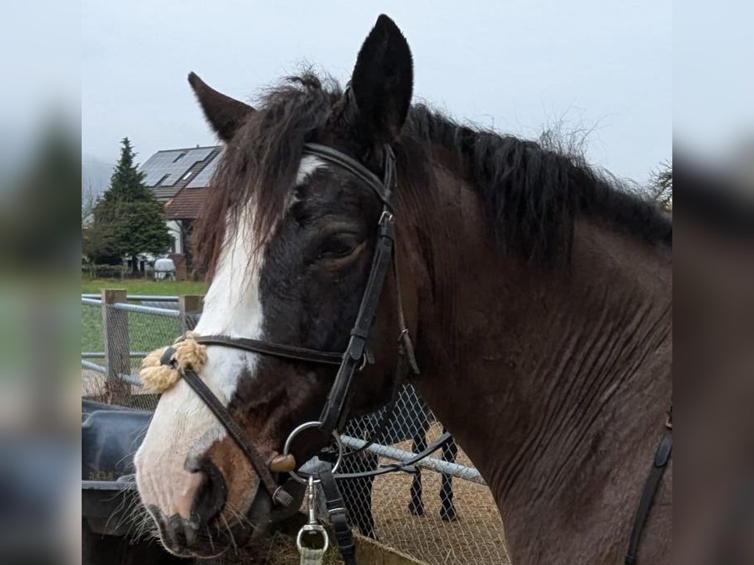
### Does the bridle at column 323, row 357 surpass 2 feet in width? True or false?
false

### From this vantage point, how far off is the bridle at column 323, row 357? No need to be exact.
5 feet

